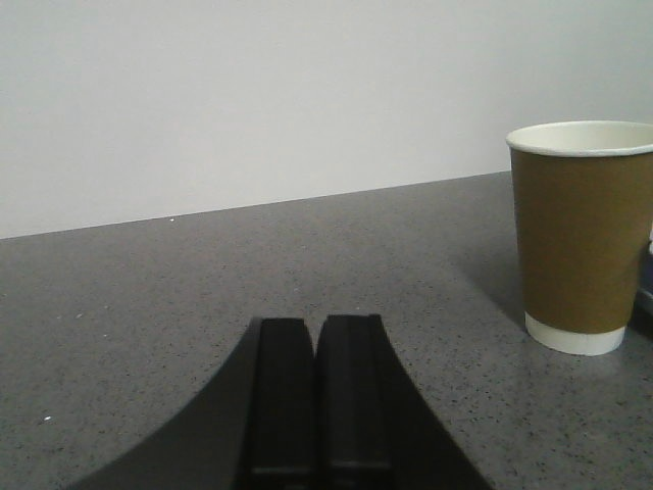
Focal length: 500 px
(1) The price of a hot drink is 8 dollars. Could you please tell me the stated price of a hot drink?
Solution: The stated price of a hot drink is 8 dollars.
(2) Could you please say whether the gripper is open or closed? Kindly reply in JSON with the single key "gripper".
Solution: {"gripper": "closed"}
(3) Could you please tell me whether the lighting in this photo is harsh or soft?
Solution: The lighting is soft and fairly even, with only faint shadows.
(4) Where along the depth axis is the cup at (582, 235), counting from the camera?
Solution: around 28.4 centimetres
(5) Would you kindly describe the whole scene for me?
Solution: A brown paper cup with a white rim and base stands on a dark grey speckled surface, with part of a dark object just visible behind it at the right edge. Black gripper fingers reach in from the bottom of the view, and a plain pale wall fills the background.
